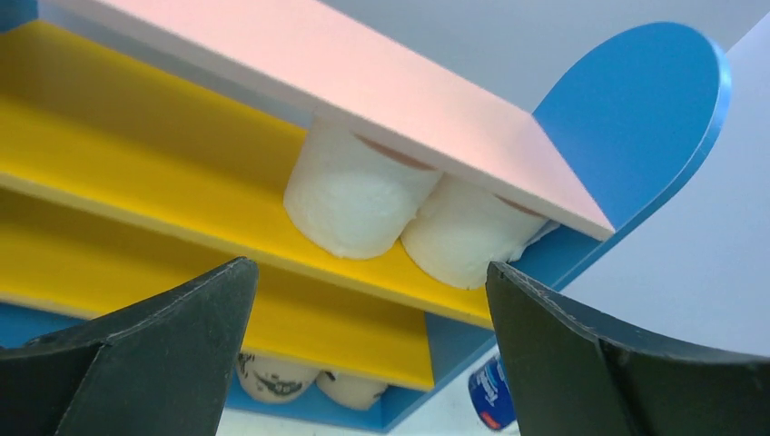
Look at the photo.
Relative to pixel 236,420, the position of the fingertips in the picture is higher.
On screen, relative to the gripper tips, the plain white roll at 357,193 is higher.
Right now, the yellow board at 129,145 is 260 mm from the gripper tips.
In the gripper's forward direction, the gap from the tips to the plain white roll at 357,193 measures 118 mm.
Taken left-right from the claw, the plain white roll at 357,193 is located 15 mm left.
